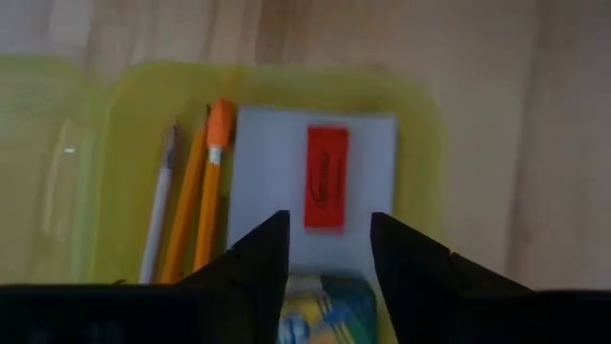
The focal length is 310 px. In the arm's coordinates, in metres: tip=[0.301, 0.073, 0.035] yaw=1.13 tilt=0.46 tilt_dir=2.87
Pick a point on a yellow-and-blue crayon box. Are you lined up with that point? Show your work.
Yellow-and-blue crayon box: pixel (325, 301)
Spot straight below the gripper: (336, 223)
Offset right in the image ~ -0.005 m
Offset up in the image ~ -0.032 m
Image right, in the arm's axes = (cos(yaw), sin(yaw)) = (cos(1.13), sin(1.13)) = (0.427, 0.904)
Image up, in the arm's axes = (-sin(yaw), cos(yaw)) = (-0.904, 0.427)
Move = offset right * image right + offset up * image up = -0.005 * (0.427, 0.904) + (-0.032) * (-0.904, 0.427) = (0.027, -0.018) m
Goal = tip + move = (0.301, 0.073) + (0.027, -0.018) = (0.328, 0.055) m
Length of the move = sqrt(0.027**2 + (-0.018)**2) = 0.032 m
Lined up (within 0.02 m)? 0.032 >= 0.02, so no
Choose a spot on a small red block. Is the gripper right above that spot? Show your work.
Small red block: pixel (326, 179)
Spot straight below the gripper: (336, 223)
Offset right in the image ~ -0.004 m
Offset up in the image ~ 0.021 m
Image right, in the arm's axes = (cos(yaw), sin(yaw)) = (cos(1.13), sin(1.13)) = (0.427, 0.904)
Image up, in the arm's axes = (-sin(yaw), cos(yaw)) = (-0.904, 0.427)
Move = offset right * image right + offset up * image up = -0.004 * (0.427, 0.904) + 0.021 * (-0.904, 0.427) = (-0.021, 0.005) m
Goal = tip + move = (0.301, 0.073) + (-0.021, 0.005) = (0.280, 0.078) m
Length of the move = sqrt((-0.021)**2 + 0.005**2) = 0.022 m
Lined up (within 0.02 m)? 0.022 >= 0.02, so no
